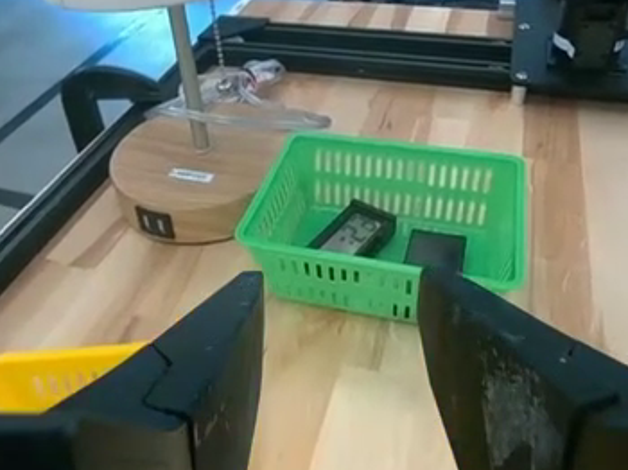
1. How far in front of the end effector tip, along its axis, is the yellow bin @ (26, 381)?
128 millimeters.
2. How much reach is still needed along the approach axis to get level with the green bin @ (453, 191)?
264 millimeters.
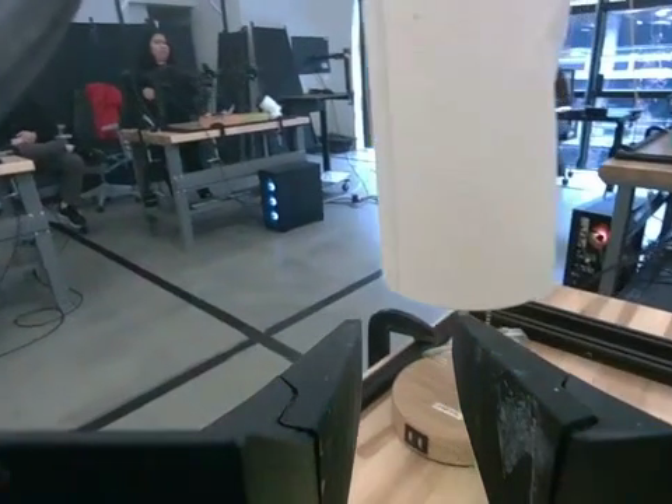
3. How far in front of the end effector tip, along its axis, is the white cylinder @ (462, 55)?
232 millimeters.
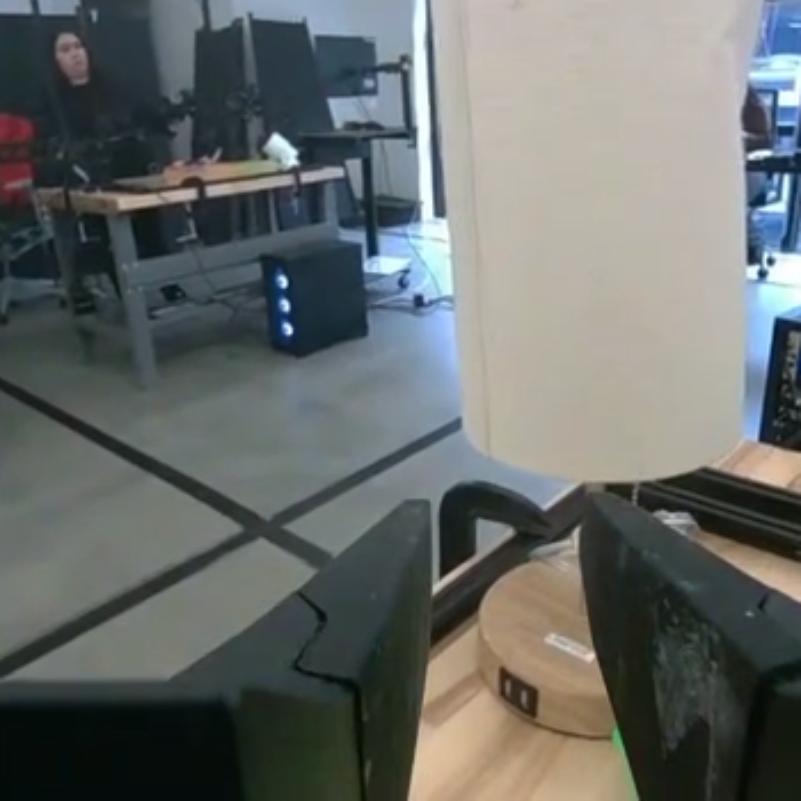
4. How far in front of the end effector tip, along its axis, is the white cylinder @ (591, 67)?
232 millimeters.
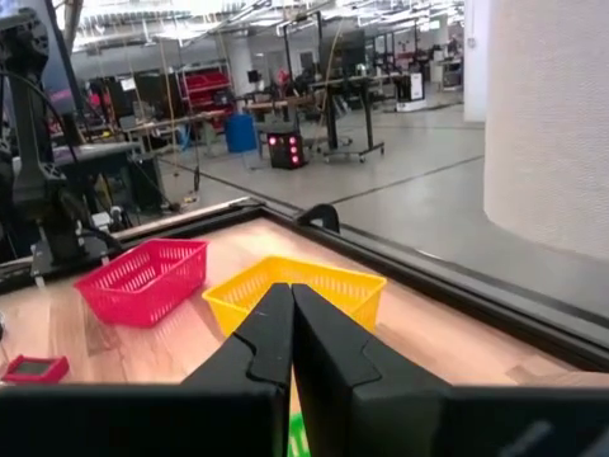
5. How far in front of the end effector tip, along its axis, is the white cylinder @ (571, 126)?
54 millimeters.
